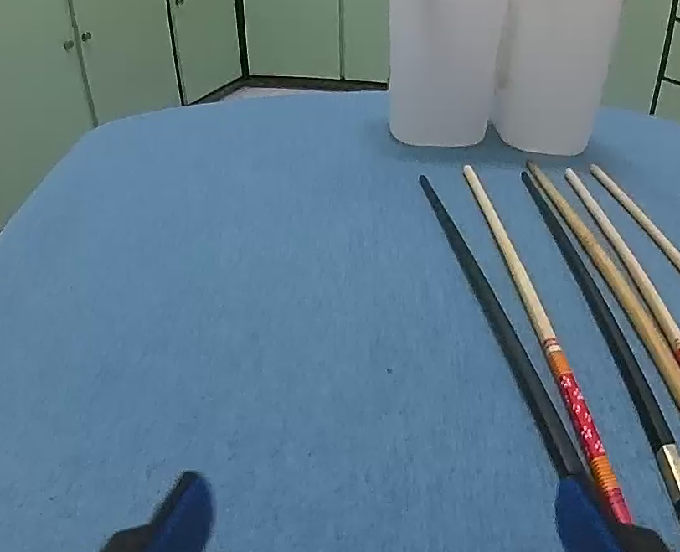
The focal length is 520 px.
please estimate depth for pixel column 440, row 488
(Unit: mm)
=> 143 millimetres.
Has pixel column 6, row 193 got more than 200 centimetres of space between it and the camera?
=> No.
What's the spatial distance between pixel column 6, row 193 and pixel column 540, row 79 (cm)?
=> 141.7 centimetres.
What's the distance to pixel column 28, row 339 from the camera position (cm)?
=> 20.6 centimetres.
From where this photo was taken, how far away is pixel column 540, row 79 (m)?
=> 0.297 metres.
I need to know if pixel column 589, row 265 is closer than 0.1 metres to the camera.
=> No.
